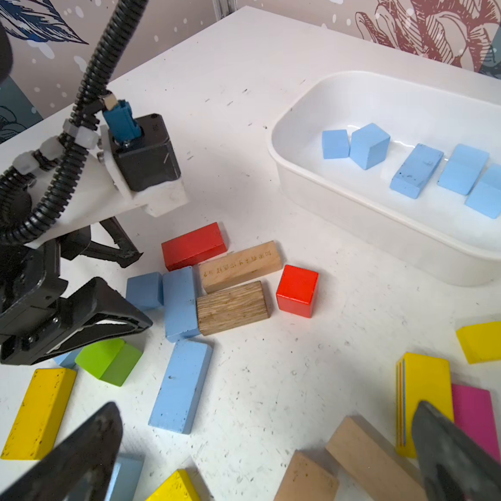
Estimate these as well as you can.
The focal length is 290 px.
With the gripper as reference, the white tray at (371, 220) sits to the right.
The white tray at (371, 220) lies ahead of the gripper tips, along the gripper axis, by 0.167 m.
